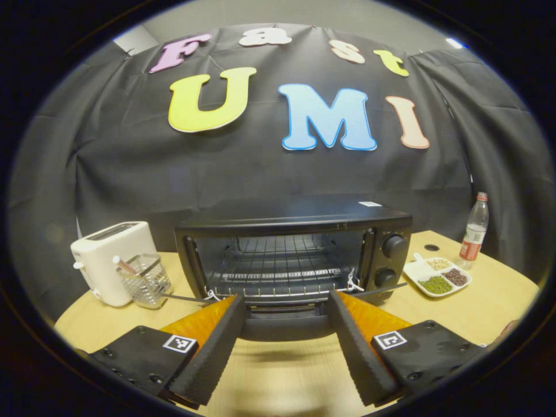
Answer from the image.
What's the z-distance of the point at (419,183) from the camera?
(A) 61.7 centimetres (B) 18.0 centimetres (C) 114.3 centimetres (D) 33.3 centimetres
(A)
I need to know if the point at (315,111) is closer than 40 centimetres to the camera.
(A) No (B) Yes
(A)
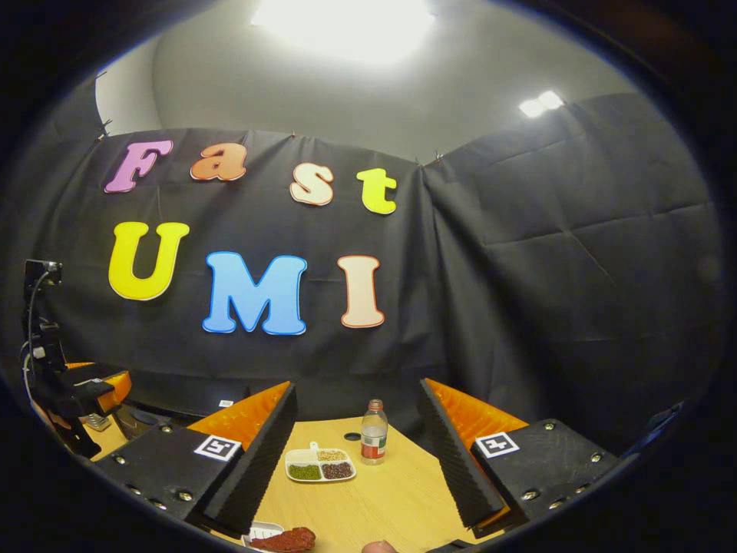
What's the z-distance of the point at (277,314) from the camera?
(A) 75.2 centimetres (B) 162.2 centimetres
(A)
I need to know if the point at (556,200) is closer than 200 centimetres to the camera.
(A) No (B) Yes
(B)
